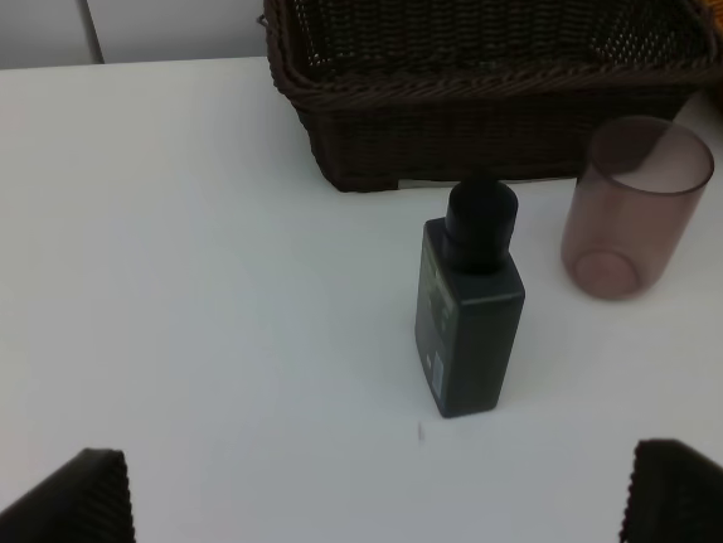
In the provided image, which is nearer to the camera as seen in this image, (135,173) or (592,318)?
(592,318)

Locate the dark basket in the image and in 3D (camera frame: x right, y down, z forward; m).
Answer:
(489, 83), at (0.077, -0.113, 0.467)

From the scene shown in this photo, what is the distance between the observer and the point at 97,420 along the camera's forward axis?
430 millimetres

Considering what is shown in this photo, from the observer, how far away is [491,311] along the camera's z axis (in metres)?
0.360

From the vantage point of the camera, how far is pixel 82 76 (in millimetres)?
651

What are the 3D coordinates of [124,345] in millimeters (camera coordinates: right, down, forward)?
(-144, 45, 464)

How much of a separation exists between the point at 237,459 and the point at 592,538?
0.613 feet

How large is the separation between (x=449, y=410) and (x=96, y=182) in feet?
1.029

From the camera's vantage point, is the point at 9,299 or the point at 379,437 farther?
the point at 9,299

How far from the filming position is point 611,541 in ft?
1.264

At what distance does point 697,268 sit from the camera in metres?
0.507

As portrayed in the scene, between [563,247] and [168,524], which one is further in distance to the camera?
[563,247]

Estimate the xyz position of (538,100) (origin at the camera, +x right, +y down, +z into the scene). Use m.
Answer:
(0.111, -0.107, 0.485)

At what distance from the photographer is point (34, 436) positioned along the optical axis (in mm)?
423

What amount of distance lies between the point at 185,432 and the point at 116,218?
7.26 inches

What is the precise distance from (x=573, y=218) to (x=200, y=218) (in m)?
0.251

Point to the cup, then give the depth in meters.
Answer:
(634, 205), 0.422 meters

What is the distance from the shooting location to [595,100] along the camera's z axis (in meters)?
0.490

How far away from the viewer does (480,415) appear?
1.419 ft

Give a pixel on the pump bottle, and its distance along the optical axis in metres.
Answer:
(469,308), 0.357 metres
